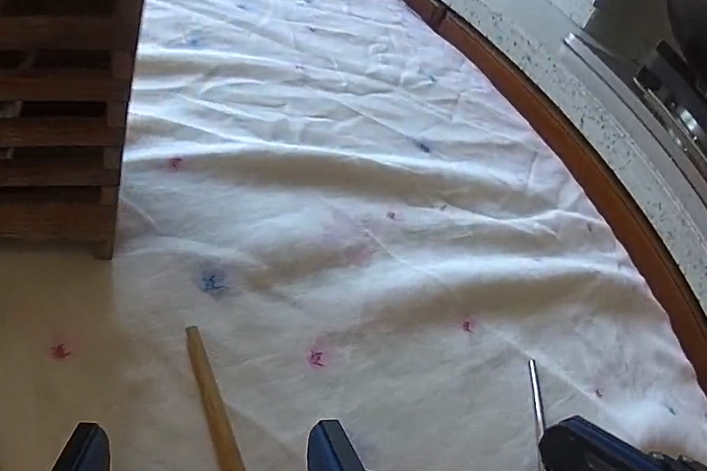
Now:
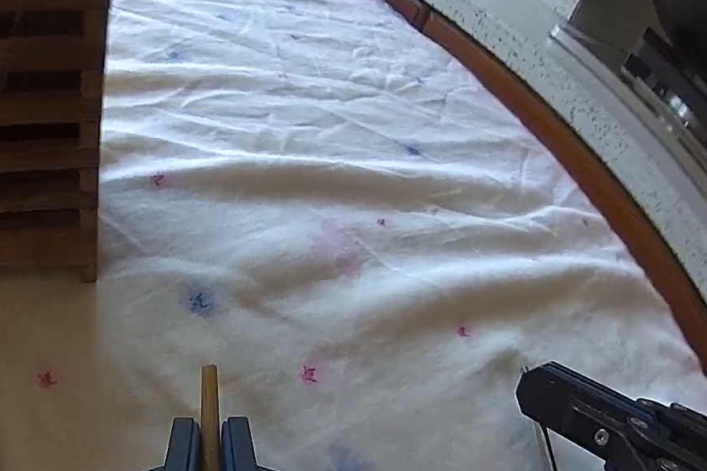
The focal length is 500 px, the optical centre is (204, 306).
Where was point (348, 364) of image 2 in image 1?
[354, 351]
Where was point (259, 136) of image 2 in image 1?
[275, 125]
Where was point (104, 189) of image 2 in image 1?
[125, 168]
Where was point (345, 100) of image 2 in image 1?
[360, 94]
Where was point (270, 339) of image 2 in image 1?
[279, 322]
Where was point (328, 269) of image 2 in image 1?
[338, 258]
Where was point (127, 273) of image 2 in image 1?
[143, 251]
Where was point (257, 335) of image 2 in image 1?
[267, 318]
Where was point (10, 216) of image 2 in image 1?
[31, 190]
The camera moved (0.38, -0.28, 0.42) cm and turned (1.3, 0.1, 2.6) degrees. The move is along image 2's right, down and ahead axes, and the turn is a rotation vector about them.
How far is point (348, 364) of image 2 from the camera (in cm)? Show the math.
In image 1: (354, 351)
Lens distortion: small
Without the rotation = (354, 351) rotated by (-1.3, -0.1, -2.6) degrees = (356, 356)
Disparity in x = 356 − 348 = 8 px, too small to triangulate
Estimated depth ≈ 16.8 cm
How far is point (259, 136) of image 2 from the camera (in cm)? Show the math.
In image 1: (275, 125)
Lens distortion: too large to triangulate
Estimated depth ≈ 22.9 cm
